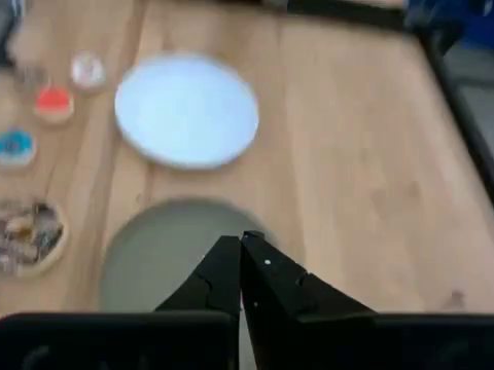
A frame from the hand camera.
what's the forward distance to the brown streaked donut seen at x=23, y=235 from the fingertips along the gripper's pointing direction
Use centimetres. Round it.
18

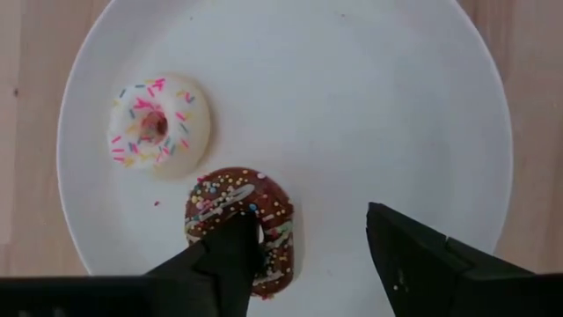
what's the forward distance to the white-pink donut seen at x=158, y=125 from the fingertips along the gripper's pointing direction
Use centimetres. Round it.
4

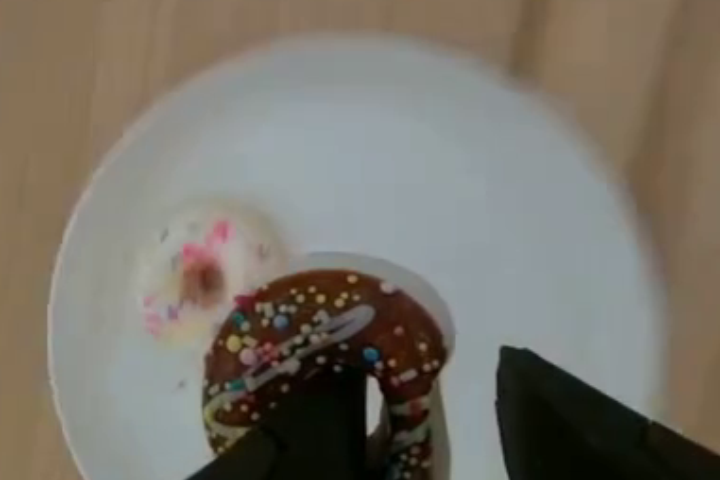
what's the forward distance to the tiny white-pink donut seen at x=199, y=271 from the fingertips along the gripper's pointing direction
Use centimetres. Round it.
9

